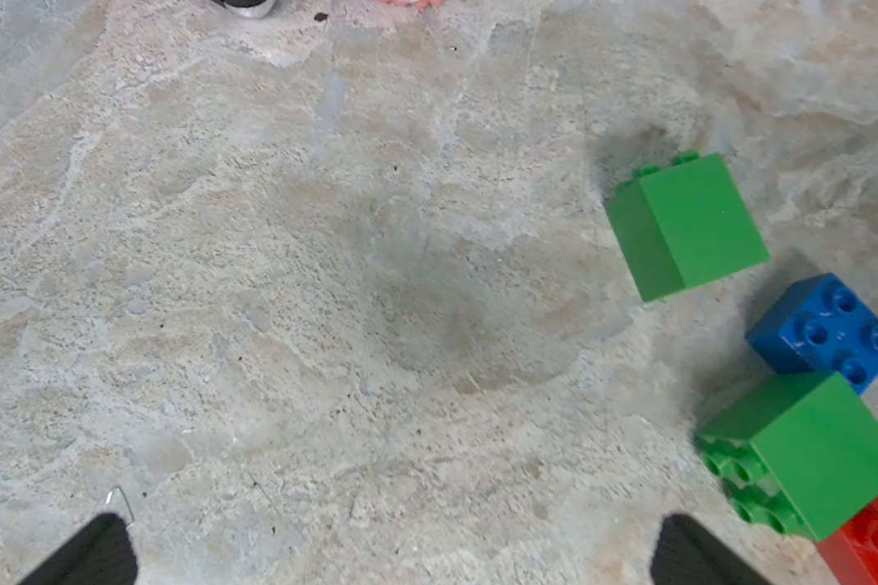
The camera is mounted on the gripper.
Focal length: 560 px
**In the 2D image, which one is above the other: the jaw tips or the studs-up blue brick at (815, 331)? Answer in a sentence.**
In the 2D image, the studs-up blue brick at (815, 331) is above the jaw tips.

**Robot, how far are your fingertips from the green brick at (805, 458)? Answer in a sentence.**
It measures 150 mm.

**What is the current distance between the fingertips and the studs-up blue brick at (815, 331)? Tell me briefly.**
177 mm.

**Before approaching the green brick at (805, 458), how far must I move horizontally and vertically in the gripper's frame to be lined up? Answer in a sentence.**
To center the green brick at (805, 458) on the tool axis, the gripper moves 128 mm to the right and 52 mm down.

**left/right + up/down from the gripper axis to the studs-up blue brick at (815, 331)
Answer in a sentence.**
It's 147 mm to the right and 32 mm down in the gripper's frame.

